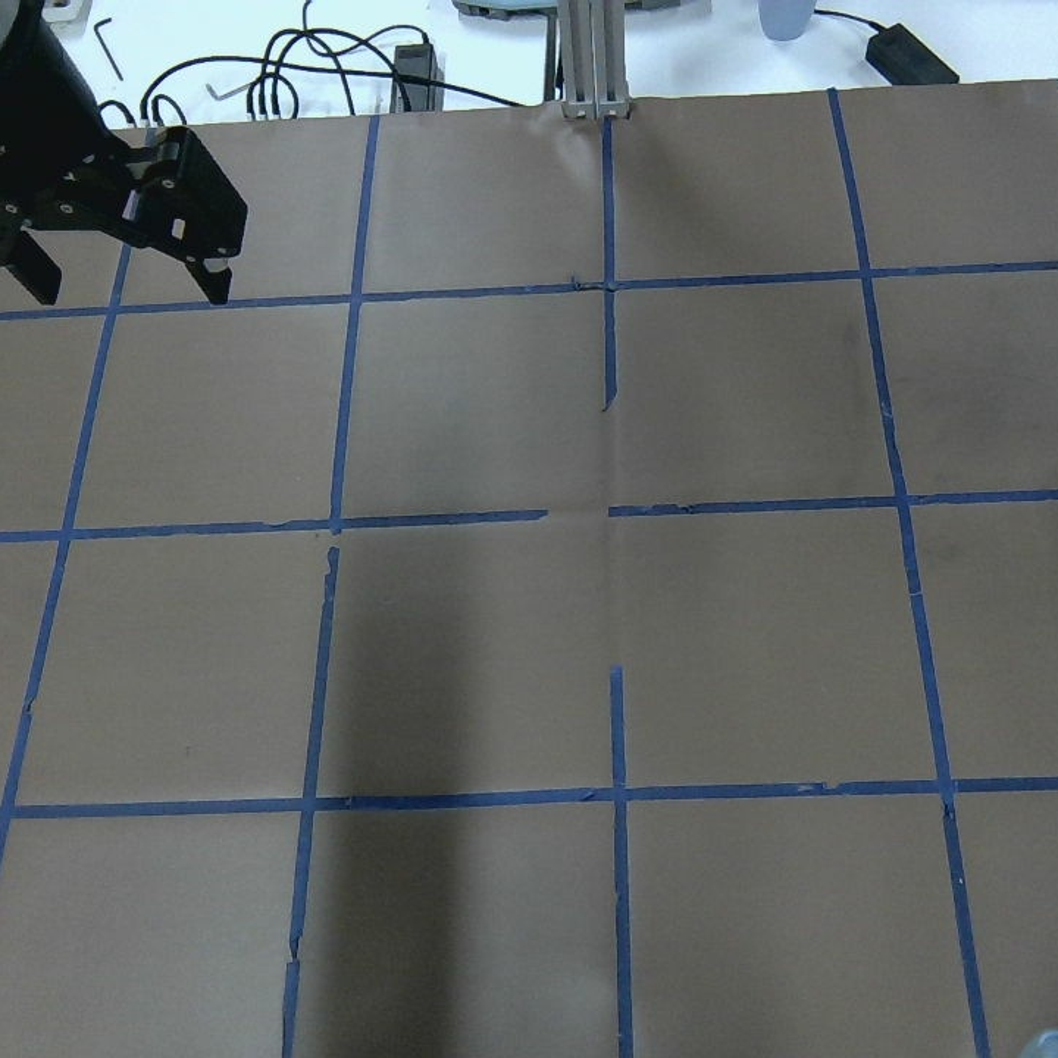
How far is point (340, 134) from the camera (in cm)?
108.7
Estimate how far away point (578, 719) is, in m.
0.810
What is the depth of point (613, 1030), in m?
0.717
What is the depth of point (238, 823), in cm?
79.4
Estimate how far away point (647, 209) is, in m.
1.020
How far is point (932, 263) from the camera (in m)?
0.974
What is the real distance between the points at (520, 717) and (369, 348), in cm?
39.0
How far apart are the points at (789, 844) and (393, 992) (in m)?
0.308
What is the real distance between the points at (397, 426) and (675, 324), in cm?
27.3
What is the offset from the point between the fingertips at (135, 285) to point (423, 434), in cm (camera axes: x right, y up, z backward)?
8.8, -4.2, -39.0
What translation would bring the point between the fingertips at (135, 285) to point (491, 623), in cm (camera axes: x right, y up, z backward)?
15.7, -20.6, -31.0
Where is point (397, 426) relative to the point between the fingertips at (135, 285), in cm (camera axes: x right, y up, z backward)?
6.2, -3.5, -39.8
